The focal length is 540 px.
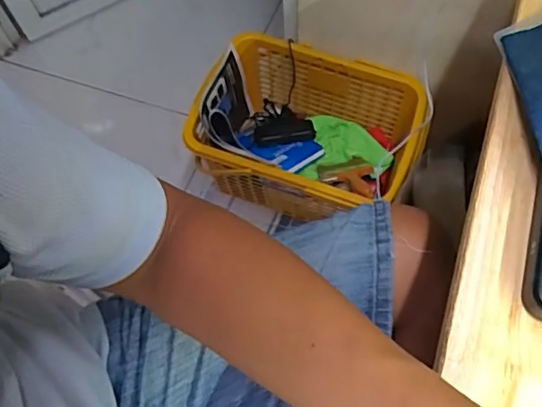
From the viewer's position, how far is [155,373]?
1.587ft

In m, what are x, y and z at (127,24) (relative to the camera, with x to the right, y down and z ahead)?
(-0.336, -0.425, 1.302)

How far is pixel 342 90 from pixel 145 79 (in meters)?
0.55

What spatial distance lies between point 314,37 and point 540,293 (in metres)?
0.65

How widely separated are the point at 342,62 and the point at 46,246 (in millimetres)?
685

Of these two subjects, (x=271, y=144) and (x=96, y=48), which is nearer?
(x=271, y=144)

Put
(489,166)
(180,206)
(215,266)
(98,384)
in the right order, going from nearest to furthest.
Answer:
(215,266) < (180,206) < (489,166) < (98,384)

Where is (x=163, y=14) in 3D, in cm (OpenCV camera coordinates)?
(-25.8, -46.0, 132.4)

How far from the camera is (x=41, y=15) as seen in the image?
124.8 cm

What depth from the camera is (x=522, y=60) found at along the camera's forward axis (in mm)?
415

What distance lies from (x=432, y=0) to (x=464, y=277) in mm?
503

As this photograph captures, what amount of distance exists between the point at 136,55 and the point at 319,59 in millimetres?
569

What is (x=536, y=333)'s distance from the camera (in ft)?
1.11

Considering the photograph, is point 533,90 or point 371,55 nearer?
point 533,90

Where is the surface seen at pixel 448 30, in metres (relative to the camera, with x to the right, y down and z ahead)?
(0.261, -0.255, 0.756)

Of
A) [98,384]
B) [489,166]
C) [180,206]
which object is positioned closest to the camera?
[180,206]

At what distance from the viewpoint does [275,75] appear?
0.96m

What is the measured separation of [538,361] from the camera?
331mm

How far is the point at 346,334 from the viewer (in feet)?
0.89

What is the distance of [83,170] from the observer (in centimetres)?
28.8

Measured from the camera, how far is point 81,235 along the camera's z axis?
28.3 cm

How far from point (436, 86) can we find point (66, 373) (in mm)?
683

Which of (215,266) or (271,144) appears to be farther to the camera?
(271,144)
